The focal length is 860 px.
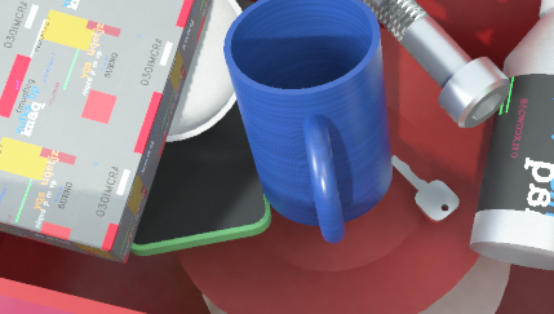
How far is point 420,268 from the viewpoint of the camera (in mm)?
421

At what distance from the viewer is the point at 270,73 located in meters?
0.407

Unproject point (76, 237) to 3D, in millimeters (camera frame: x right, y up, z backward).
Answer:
(-85, -34, -376)

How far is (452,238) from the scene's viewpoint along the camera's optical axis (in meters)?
0.423

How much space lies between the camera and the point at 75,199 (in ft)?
1.248

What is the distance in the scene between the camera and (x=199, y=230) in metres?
0.415

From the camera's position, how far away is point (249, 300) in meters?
0.434

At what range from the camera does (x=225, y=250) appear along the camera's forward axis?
1.489 feet

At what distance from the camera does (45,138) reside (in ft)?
1.272
